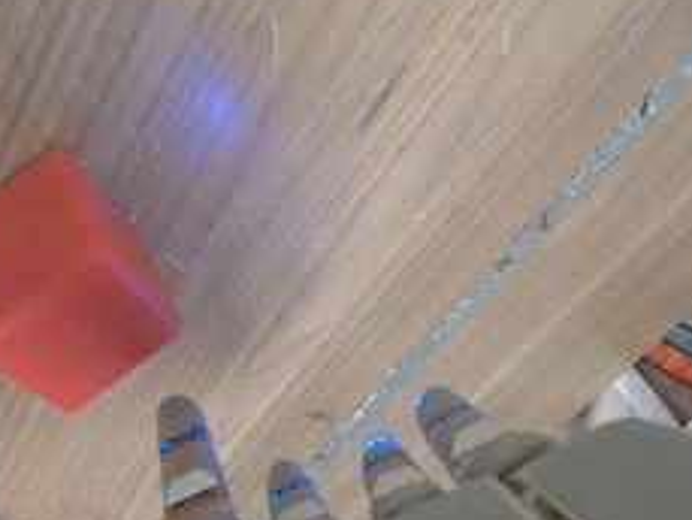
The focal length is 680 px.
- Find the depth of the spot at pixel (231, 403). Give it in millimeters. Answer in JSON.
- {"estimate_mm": 287}
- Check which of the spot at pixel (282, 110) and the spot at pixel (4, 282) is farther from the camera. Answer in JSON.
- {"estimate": "spot at pixel (282, 110)"}
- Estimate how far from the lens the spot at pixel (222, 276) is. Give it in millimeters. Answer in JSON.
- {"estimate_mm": 237}
